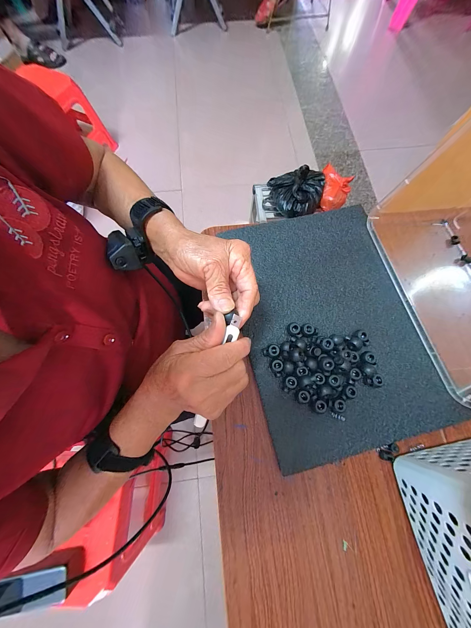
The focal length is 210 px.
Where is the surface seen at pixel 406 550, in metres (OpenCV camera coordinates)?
(0.187, 0.258, 0.233)

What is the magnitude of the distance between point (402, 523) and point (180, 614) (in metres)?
1.02

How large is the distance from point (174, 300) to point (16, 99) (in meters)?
0.27

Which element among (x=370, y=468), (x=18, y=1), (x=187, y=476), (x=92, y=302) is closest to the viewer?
(x=92, y=302)

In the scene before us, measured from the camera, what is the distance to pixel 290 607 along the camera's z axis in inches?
8.57

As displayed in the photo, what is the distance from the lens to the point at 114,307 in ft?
0.82

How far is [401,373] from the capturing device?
0.926 feet

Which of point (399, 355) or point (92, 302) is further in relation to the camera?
point (399, 355)

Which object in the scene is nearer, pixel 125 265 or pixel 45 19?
pixel 125 265

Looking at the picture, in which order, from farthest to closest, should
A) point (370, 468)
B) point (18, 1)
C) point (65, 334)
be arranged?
1. point (18, 1)
2. point (370, 468)
3. point (65, 334)

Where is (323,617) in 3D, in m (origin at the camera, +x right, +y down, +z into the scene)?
(0.089, 0.306, 0.216)

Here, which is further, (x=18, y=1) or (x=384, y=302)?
(x=18, y=1)

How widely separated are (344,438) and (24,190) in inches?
15.66

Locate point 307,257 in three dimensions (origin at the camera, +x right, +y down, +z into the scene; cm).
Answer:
(11.0, -8.6, 32.8)

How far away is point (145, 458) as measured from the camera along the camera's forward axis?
0.25 m

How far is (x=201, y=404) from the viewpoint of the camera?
0.619 feet

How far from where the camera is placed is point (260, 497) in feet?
0.81

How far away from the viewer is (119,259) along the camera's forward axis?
23.7cm

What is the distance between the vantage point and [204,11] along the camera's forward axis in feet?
4.28

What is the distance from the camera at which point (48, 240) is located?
19.0 cm

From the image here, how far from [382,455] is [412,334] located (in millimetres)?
162

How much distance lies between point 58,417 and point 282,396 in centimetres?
23.2

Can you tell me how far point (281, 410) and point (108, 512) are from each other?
0.49 metres
